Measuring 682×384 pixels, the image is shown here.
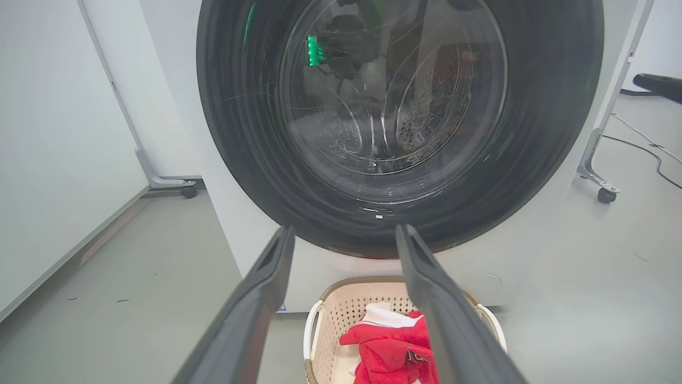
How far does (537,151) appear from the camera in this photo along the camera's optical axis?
323 mm

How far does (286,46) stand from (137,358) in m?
0.654

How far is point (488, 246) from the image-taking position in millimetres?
456

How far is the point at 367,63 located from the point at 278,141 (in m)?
0.163

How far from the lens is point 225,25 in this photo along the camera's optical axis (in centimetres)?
28.3

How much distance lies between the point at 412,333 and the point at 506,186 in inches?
10.01

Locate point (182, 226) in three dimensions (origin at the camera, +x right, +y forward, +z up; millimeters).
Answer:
(-560, 913, -72)

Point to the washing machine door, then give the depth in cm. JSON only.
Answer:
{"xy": [250, 160], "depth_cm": 36.2}

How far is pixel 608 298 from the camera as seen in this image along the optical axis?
57.9 centimetres

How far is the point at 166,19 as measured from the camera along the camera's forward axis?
0.302m

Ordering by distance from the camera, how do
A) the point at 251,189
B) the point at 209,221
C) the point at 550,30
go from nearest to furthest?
the point at 550,30
the point at 251,189
the point at 209,221

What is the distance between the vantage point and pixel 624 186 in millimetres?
993

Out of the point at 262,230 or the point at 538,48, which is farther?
the point at 262,230

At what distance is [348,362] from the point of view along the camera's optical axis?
0.480 meters

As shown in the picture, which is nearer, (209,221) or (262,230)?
(262,230)

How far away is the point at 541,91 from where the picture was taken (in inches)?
11.68

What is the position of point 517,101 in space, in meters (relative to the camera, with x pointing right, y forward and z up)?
(0.215, 0.312, 0.129)

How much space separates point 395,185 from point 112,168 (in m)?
0.994
